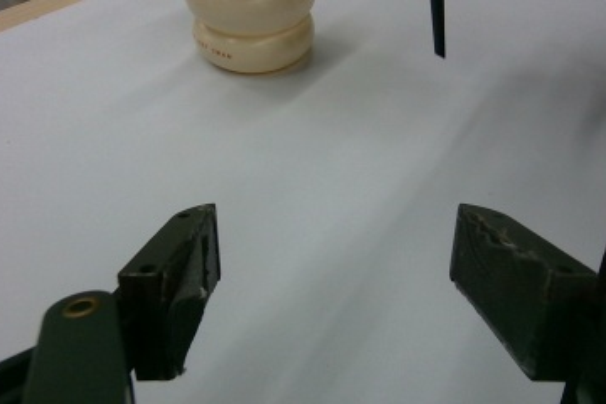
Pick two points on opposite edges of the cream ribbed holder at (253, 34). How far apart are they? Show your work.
Actual size ≈ 9.5 cm
Edges: (194, 37), (312, 37)
Size in the image = 312 - 194 = 118 px
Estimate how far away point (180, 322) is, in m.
0.074
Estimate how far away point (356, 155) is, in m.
0.249
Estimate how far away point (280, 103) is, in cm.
28.1
